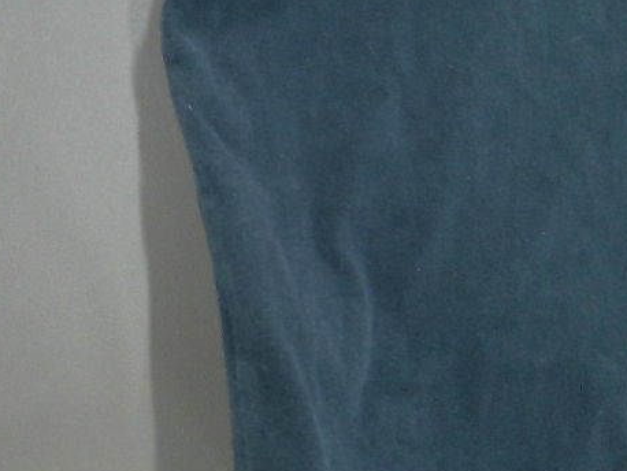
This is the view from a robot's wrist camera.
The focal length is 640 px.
What's the camera's distance to pixel column 248, row 470? I need it in cm. Answer in JSON.
=> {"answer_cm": 16.3}
How far would I have to move to get from pixel column 195, row 201 to pixel column 334, row 270 in a straight line? I need it in cm. Answer in JSON.
=> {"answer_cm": 5.1}
i need the depth for pixel column 360, row 163
I need it in cm. Answer in JSON.
=> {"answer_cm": 22.2}
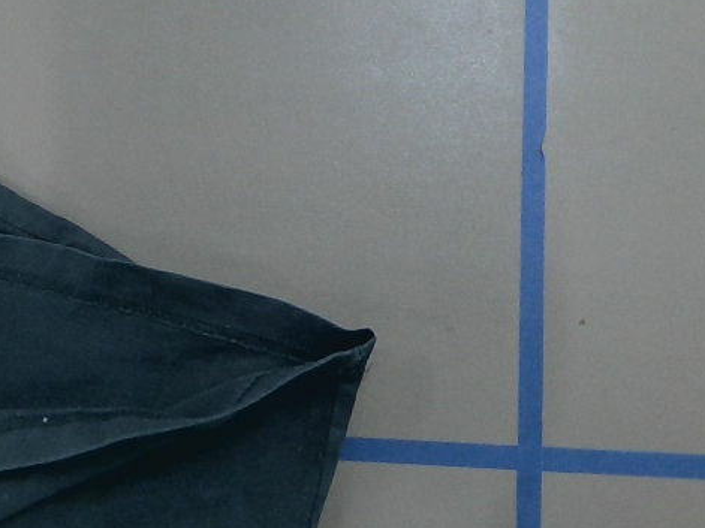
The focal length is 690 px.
What's the camera's distance to pixel column 267, row 181? I need it in cm. Answer in JSON.
=> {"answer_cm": 30.3}
How far would I have to move to get from pixel column 454, row 379 to pixel column 324, row 362 in a straight line? I need it in cm. Answer in JSON.
=> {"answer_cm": 5.6}
i need the depth for pixel column 454, row 379
I need it in cm. Answer in JSON.
=> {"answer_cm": 29.3}
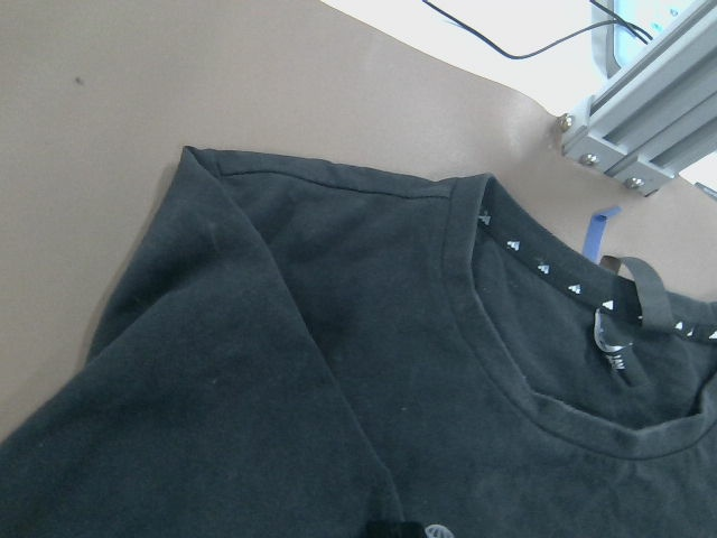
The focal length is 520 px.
What's the camera's distance to pixel column 636, row 448? I need it in cm. Answer in JSON.
=> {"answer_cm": 25.7}
How far would I have to move to get from pixel column 378, row 470 to pixel column 333, row 130 in a straight line? I need it in cm. Answer in JSON.
=> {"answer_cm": 17.0}
i need the depth for pixel column 378, row 470
I need it in cm. Answer in JSON.
=> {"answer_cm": 21.7}
